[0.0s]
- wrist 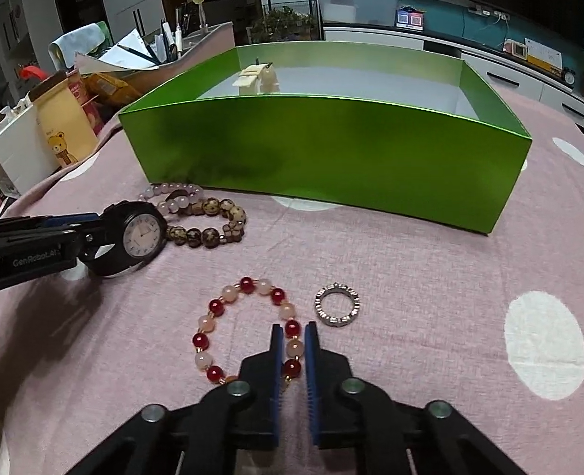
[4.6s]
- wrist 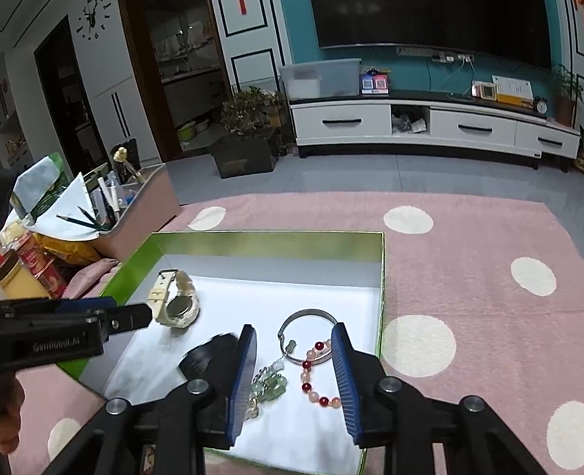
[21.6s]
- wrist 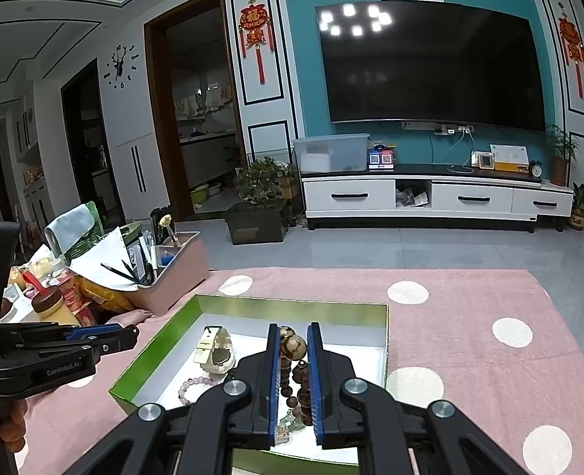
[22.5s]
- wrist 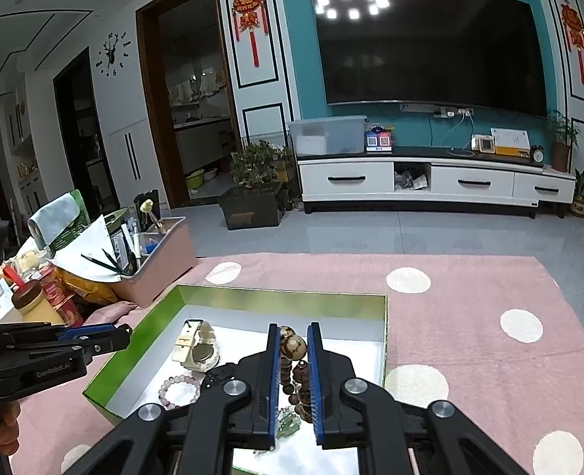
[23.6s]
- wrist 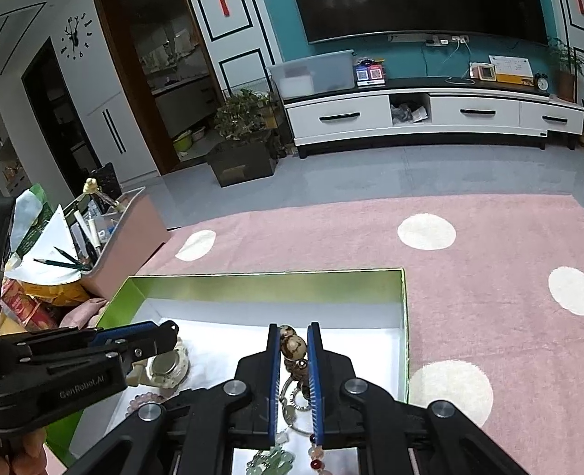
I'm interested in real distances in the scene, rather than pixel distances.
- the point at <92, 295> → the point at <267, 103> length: 1.641 meters
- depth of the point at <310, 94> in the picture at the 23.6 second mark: 1.506 meters
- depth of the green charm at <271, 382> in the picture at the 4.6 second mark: 0.216 meters
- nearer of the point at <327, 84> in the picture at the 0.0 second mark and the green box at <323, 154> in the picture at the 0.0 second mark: The green box at <323, 154> in the picture at the 0.0 second mark
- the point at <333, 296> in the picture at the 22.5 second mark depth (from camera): 0.303 meters
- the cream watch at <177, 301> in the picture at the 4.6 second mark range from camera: 0.298 meters
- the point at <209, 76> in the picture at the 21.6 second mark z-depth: 3.640 meters
